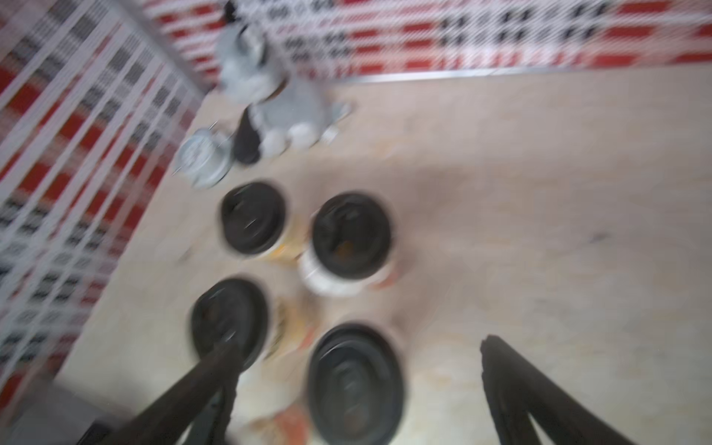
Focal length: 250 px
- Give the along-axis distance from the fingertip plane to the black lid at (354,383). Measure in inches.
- ~2.4 inches.
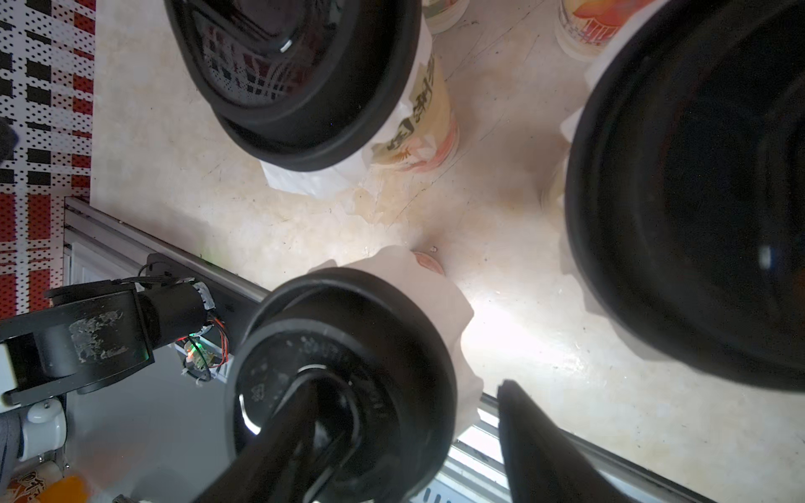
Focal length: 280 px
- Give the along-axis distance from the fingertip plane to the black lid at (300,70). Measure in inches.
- ~1.3 inches.
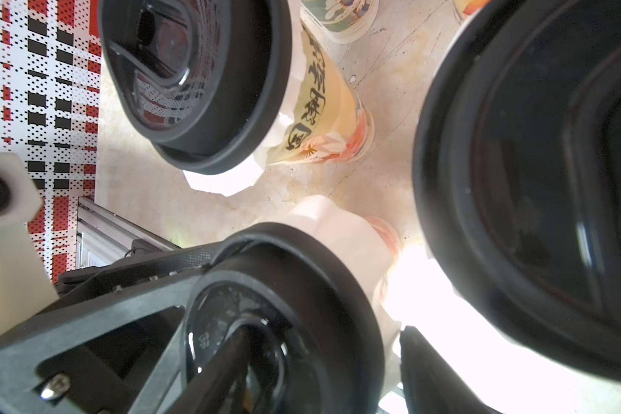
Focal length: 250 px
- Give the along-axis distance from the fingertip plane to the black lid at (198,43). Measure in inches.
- ~1.1 inches.
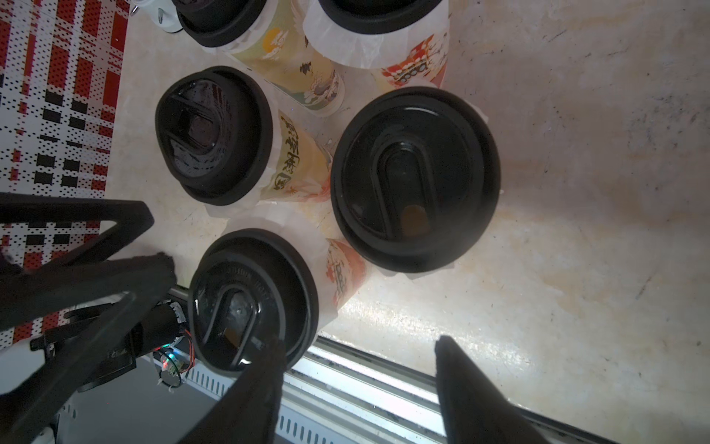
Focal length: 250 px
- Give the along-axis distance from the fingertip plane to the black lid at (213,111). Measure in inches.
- ~4.4 inches.
